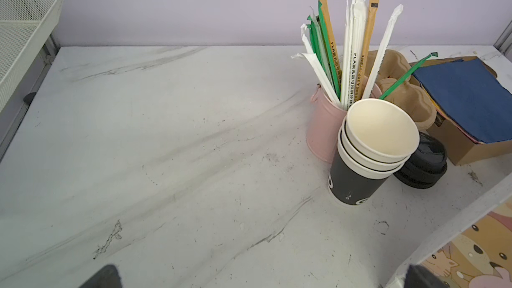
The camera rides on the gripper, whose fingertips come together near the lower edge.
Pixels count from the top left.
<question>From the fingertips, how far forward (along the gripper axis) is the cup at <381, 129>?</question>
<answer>approx. 256 mm</answer>
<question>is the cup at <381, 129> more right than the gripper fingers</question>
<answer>yes</answer>
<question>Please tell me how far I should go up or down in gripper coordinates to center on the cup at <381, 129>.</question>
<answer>84 mm down</answer>
